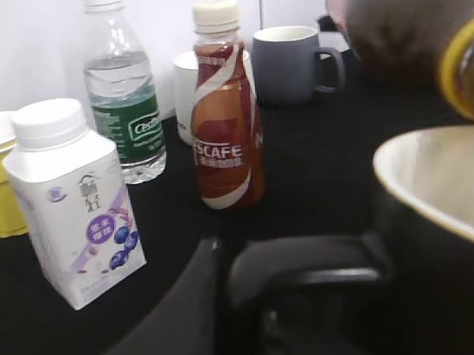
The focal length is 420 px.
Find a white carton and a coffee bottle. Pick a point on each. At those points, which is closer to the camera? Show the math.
White carton: pixel (76, 198), depth ≈ 24.1 cm
Coffee bottle: pixel (224, 110), depth ≈ 30.6 cm
Comparison: 24.1 < 30.6
Closer: white carton
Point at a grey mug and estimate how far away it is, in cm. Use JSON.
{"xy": [287, 62], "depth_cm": 50.6}
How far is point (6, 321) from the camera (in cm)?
25.9
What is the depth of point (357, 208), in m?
0.328
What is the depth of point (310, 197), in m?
0.347
